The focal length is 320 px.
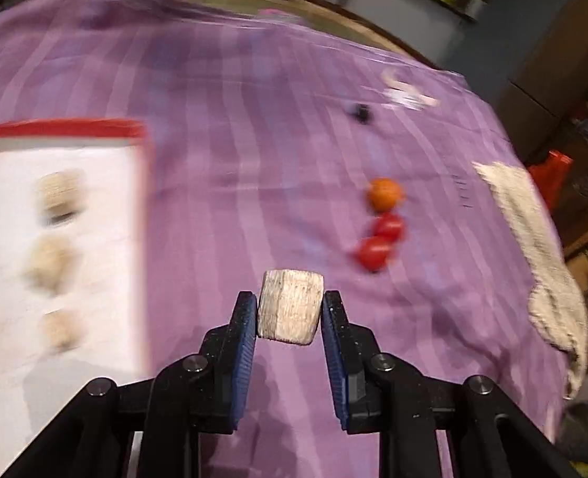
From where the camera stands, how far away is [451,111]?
1.776 feet

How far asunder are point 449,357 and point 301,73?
391 mm

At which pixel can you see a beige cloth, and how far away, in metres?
(533, 242), 0.405 metres

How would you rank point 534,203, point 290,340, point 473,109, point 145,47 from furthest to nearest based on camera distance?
point 473,109 → point 534,203 → point 145,47 → point 290,340

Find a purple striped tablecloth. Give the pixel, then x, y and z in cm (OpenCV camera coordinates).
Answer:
[237, 157], at (-5.1, -7.4, 28.5)

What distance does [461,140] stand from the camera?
0.49 meters

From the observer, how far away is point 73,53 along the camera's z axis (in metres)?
0.27

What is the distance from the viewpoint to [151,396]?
0.212ft

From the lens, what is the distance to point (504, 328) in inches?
11.75

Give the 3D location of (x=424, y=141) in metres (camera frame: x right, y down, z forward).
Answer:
(0.186, -0.135, 0.414)

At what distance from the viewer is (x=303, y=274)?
4.65 inches

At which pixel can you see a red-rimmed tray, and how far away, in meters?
(50, 127), 0.211 meters

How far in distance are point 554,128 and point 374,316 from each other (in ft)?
6.25

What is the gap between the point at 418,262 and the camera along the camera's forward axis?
303 mm

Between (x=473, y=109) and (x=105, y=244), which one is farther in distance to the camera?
(x=473, y=109)

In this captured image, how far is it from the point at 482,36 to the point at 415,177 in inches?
64.30

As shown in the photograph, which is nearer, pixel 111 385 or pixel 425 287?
pixel 111 385

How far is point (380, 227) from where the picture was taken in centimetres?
28.2

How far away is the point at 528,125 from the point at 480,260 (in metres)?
1.55

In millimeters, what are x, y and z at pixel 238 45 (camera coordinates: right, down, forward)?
(-79, -274, 396)
